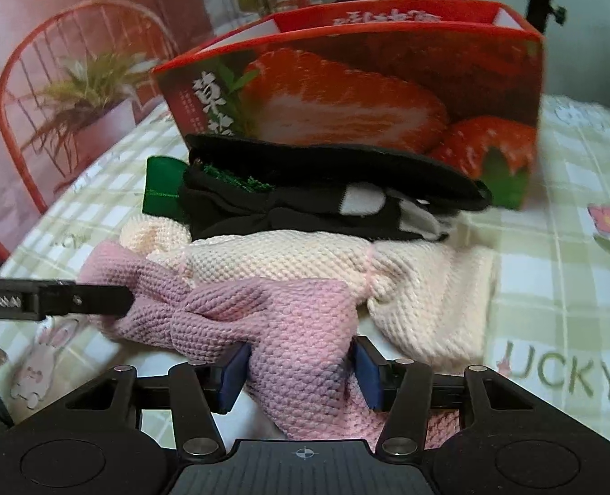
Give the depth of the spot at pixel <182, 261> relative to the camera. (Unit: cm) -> About 20.0 centimetres from the camera.
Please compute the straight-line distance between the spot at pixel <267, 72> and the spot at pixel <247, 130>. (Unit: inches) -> Looks like 2.5 inches.
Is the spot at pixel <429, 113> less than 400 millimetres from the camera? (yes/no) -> yes
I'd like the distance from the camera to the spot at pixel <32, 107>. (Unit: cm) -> 43.3 centimetres or so.
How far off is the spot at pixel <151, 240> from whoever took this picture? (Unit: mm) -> Looks like 228 millimetres.
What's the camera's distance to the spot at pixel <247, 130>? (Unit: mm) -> The spot at pixel <247, 130> sits about 270 millimetres away.
